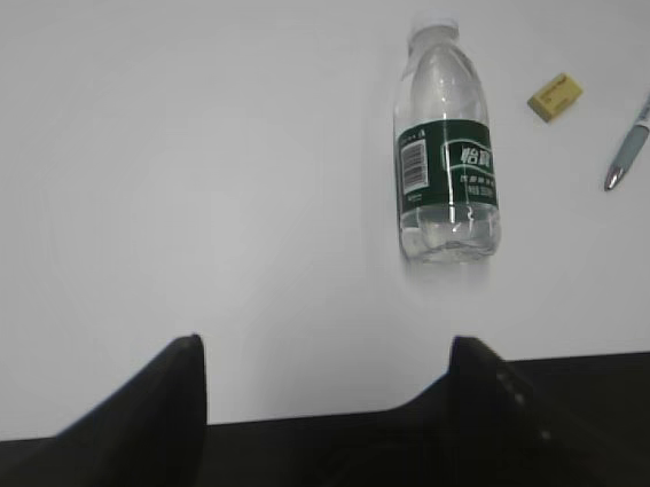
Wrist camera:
the spot at (102, 328) range from camera ... 35.3 cm
depth to the spot at (208, 326) ... 35.8 cm
the spot at (502, 227) distance from the spot at (102, 328) ... 27.1 cm
proximity winner the spot at (96, 308) vs the spot at (38, 462) ... The spot at (38, 462)
camera depth of the spot at (147, 102) ... 39.5 cm
estimated depth of the spot at (502, 227) ... 39.0 cm
the spot at (645, 254) depth from viewpoint ... 39.3 cm
